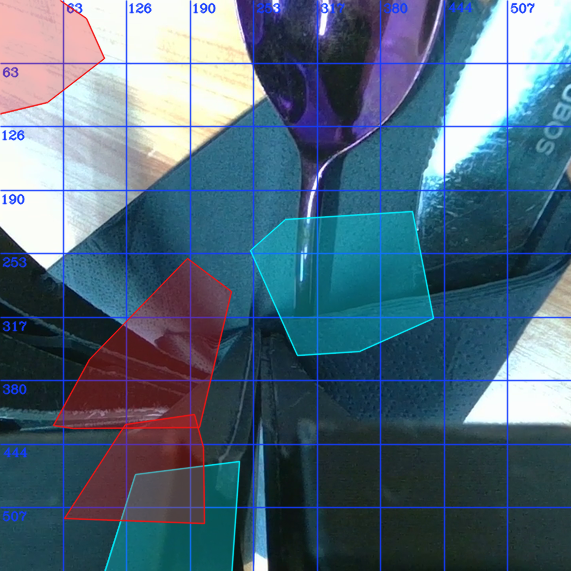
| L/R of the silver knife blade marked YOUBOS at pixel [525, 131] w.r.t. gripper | Right |
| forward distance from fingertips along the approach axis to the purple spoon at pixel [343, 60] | 0.6 cm |
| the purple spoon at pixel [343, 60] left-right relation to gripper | Right |
